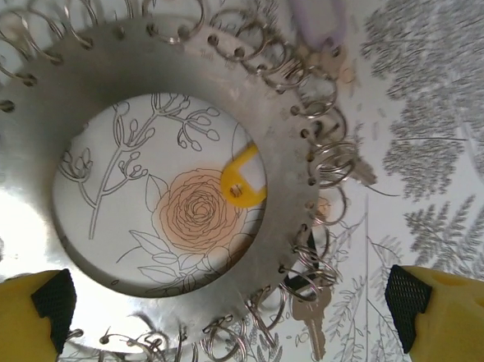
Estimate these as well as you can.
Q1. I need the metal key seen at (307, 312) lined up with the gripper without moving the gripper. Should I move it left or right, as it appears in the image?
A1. left

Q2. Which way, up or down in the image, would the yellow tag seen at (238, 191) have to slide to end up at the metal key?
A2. down

